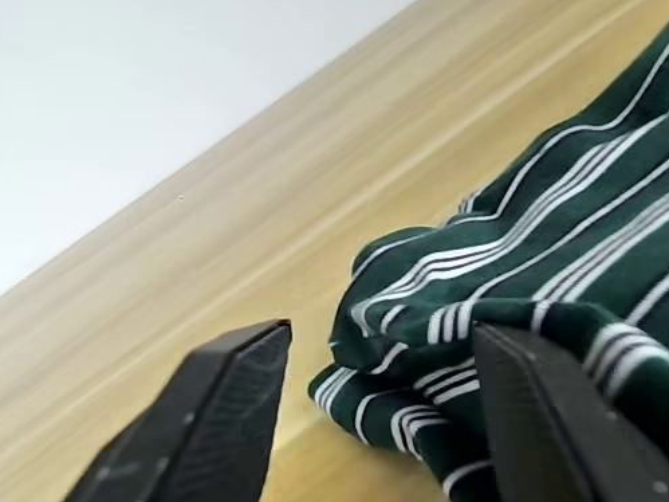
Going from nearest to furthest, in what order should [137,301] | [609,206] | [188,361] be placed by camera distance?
[188,361] < [609,206] < [137,301]

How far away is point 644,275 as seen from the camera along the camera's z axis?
91 millimetres

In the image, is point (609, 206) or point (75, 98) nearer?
point (609, 206)

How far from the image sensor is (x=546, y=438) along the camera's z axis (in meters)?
0.055

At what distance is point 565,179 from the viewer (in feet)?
0.502

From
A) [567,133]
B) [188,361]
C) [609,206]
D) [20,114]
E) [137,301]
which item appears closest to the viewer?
[188,361]

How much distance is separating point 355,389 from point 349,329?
0.022 m

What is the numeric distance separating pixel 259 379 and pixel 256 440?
0.012 metres

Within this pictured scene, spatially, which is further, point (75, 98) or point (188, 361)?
point (75, 98)

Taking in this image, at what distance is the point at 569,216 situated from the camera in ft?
0.448

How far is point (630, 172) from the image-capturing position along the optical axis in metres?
0.134

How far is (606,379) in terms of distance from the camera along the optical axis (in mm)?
66

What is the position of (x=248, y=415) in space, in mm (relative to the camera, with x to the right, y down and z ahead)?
(-16, 31, 75)

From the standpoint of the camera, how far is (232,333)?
0.279ft

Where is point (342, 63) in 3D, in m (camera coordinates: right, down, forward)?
(0.011, -0.216, 0.493)

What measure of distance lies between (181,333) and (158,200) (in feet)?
0.907

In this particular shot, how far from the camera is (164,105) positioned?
18.83 inches

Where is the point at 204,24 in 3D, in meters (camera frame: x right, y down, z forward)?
(-0.134, -0.235, 0.461)

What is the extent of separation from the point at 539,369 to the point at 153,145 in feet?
1.665

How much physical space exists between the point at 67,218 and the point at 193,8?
10.48 inches

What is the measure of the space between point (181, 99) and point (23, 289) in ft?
0.945

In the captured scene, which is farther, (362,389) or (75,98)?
(75,98)

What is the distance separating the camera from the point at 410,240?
172mm
